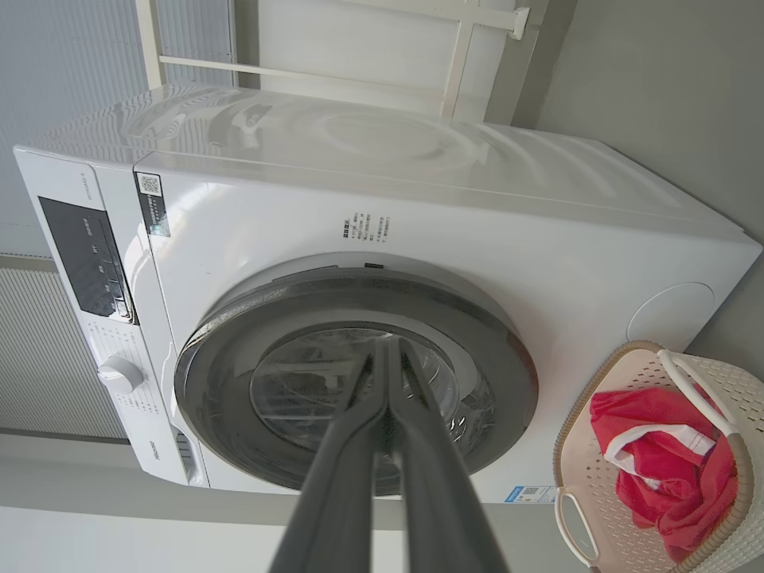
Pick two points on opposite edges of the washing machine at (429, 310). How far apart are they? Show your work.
Physical span ~ 75.1 cm
Opposite edges: (59, 270), (691, 339)
Span in pixels = sqrt((691 - 59)**2 + (339 - 270)**2) = 636 px
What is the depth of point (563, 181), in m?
0.494
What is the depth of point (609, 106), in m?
0.770
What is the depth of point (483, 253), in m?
0.412
